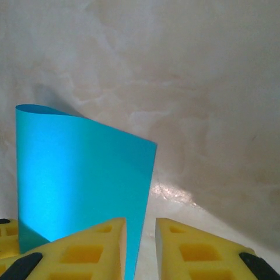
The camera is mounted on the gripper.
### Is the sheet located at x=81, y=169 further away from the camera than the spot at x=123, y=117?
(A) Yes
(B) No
A

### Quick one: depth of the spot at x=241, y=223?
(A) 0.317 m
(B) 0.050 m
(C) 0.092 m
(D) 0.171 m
C

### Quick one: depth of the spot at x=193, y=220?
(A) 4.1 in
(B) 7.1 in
A

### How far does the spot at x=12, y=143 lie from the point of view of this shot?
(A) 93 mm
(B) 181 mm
B

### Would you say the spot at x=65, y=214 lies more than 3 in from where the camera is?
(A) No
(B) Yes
B

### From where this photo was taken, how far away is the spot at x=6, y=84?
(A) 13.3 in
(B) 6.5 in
B

